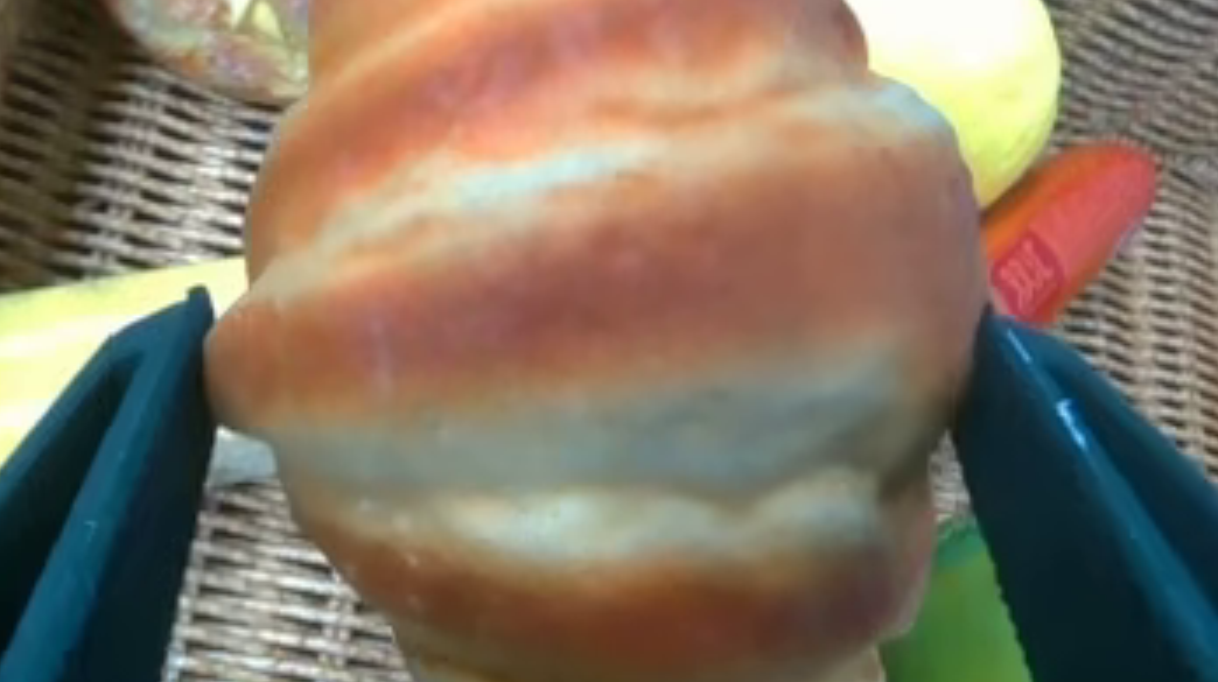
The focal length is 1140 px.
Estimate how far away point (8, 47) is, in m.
0.22
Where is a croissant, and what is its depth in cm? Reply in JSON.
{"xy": [600, 435], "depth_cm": 10.1}
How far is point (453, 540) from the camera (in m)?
0.11
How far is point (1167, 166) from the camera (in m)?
0.31
